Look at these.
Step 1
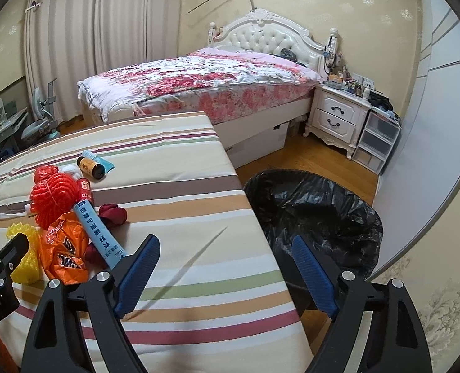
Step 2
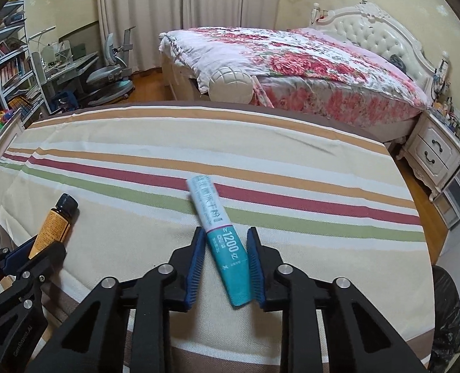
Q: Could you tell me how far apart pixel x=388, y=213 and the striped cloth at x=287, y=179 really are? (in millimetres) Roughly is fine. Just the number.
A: 110
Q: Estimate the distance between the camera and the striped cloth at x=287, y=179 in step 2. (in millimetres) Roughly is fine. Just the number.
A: 160
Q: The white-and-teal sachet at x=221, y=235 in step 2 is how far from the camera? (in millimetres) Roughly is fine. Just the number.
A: 116
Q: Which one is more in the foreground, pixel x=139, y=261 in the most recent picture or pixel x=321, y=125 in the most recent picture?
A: pixel x=139, y=261 in the most recent picture
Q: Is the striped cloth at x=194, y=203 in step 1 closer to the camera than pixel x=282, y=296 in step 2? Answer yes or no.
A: No.
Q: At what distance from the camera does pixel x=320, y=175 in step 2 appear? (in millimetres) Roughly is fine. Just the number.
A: 164
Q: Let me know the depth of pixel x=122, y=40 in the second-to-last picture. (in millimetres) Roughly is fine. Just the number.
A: 1778
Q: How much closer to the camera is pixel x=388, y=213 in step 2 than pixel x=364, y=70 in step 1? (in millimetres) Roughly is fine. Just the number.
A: 1168
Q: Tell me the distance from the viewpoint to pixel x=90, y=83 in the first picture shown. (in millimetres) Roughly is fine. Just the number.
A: 864
